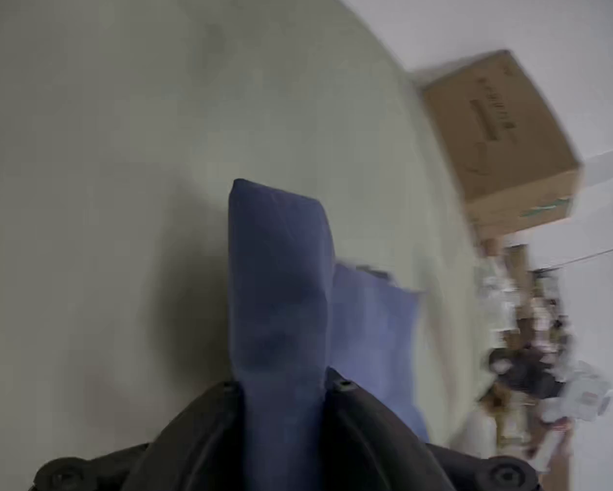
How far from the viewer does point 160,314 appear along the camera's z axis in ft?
0.380

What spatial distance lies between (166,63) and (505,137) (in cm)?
110.1

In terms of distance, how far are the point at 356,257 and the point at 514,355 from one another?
0.286 metres

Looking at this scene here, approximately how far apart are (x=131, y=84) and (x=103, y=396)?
0.172m

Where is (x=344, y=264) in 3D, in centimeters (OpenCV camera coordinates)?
(3.3, 1.6, 23.2)

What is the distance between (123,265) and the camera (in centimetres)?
10.9

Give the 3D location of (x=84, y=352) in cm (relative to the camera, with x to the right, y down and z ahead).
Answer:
(-9.2, 4.4, 8.5)

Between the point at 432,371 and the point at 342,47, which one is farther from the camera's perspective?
the point at 342,47

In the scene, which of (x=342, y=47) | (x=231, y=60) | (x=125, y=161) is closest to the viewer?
(x=125, y=161)

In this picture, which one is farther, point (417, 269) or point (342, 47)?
point (342, 47)

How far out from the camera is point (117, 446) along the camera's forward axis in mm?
80

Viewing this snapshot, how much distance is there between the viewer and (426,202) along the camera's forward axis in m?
0.492

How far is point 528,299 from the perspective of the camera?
1.492 metres

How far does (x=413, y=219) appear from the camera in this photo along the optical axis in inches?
15.86

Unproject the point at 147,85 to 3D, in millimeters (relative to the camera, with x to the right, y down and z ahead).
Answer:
(-98, -104, 138)

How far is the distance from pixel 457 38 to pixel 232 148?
1.176 meters

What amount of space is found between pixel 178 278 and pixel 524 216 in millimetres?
1312

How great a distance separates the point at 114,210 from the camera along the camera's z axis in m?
0.111

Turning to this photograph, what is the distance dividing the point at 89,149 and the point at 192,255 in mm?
79

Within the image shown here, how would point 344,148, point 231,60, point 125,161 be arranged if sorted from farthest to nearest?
point 344,148
point 231,60
point 125,161

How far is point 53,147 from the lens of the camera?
9.1cm

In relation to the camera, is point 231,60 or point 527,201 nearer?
point 231,60

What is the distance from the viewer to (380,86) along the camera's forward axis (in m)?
0.540
